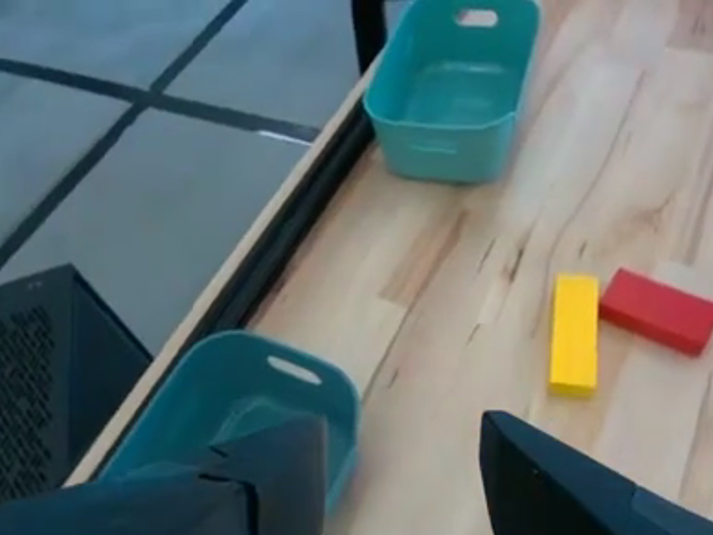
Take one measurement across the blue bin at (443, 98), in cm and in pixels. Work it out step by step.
Physical size ≈ 11.7 cm
Opposite edges: (378, 69), (522, 100)
Size in pixels = sqrt((522 - 378)^2 + (100 - 69)^2) = 147 px
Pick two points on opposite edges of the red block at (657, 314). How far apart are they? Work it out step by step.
Physical size ≈ 3.3 cm
Opposite edges: (649, 336), (669, 285)
Size in pixels = sqrt((669 - 649)^2 + (336 - 285)^2) = 55 px
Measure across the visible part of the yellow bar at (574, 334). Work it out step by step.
Physical size ≈ 2.4 cm
Opposite edges: (552, 334), (596, 335)
Size in pixels = sqrt((596 - 552)^2 + (335 - 334)^2) = 44 px
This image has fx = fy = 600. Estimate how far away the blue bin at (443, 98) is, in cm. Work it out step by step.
Distance from the camera = focal length * physical size / size in pixels = 600 * 11.7 / 147 = 47.8 cm
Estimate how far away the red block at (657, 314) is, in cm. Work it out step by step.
Distance from the camera = focal length * physical size / size in pixels = 600 * 3.3 / 55 = 36.0 cm
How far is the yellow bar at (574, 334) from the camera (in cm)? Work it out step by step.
Distance from the camera = focal length * physical size / size in pixels = 600 * 2.4 / 44 = 32.7 cm
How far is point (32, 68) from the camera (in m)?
2.277
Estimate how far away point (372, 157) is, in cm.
46.6
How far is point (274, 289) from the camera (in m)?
0.413
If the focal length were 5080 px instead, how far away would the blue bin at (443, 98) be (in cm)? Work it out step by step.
Distance from the camera = focal length * physical size / size in pixels = 5080 * 11.7 / 147 = 404.3 cm
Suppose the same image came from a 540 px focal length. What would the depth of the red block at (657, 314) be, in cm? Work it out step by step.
Distance from the camera = focal length * physical size / size in pixels = 540 * 3.3 / 55 = 32.4 cm
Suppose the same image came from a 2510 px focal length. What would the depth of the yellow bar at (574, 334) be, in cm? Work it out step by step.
Distance from the camera = focal length * physical size / size in pixels = 2510 * 2.4 / 44 = 136.9 cm
